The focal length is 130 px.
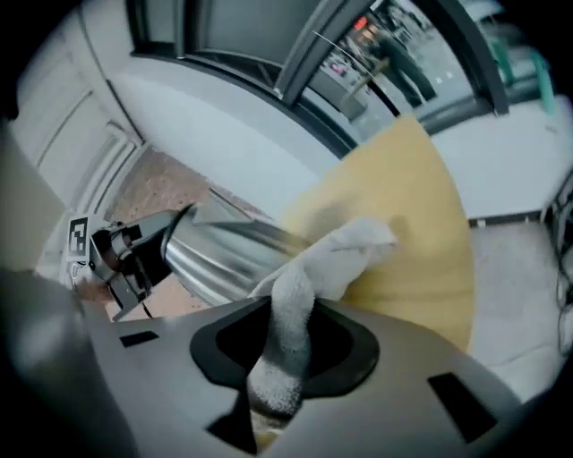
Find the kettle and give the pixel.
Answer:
[223, 254]

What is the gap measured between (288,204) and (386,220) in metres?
0.953

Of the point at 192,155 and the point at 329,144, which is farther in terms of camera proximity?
the point at 192,155

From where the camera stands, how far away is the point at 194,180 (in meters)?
1.391

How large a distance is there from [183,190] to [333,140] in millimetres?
1622

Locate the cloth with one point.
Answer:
(332, 264)

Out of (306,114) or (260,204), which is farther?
(260,204)

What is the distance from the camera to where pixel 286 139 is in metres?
0.663

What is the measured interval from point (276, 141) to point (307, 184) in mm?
295

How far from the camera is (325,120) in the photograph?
2.507 feet

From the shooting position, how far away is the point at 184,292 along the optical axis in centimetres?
123.6

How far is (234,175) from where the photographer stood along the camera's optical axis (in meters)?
1.051

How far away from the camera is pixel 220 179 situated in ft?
4.013

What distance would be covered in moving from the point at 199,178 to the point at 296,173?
1348 mm

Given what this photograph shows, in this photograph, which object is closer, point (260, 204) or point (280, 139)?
point (280, 139)

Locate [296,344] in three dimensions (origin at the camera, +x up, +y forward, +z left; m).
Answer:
(-0.080, 0.077, -0.007)

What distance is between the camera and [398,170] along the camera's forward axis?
0.512 ft

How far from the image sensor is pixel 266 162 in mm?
750

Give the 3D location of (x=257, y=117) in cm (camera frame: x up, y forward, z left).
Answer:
(60.8, 60.0, 15.9)
